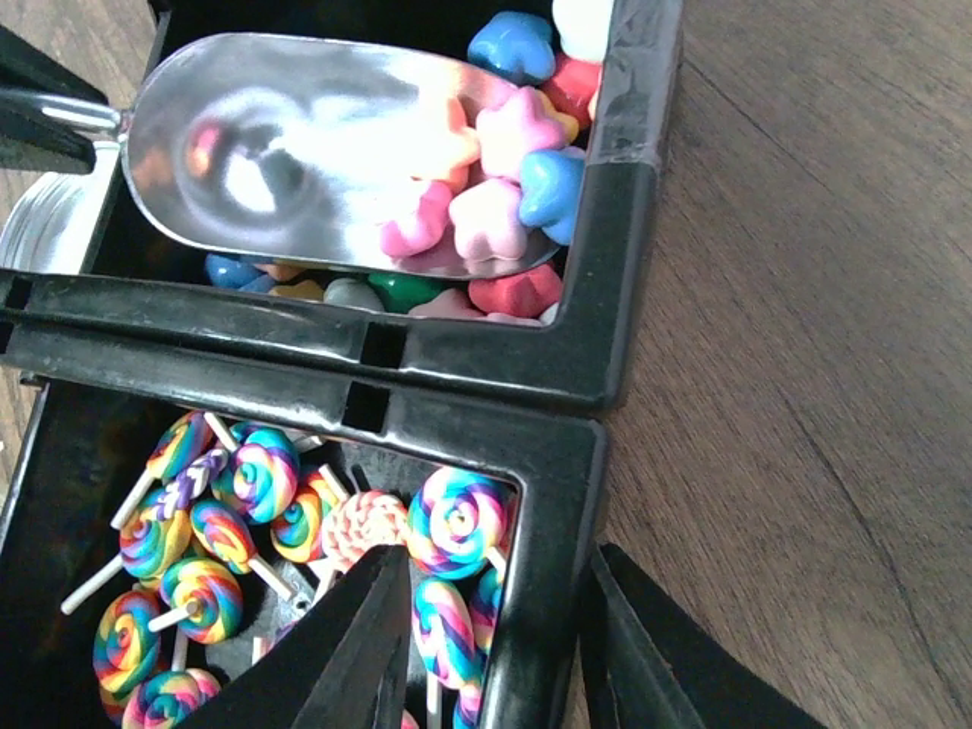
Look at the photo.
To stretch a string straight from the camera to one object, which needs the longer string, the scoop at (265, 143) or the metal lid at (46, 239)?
the metal lid
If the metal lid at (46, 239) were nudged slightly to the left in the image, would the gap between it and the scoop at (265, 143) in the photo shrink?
no
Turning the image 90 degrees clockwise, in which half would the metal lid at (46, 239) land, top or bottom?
top
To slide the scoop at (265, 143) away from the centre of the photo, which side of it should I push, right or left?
right
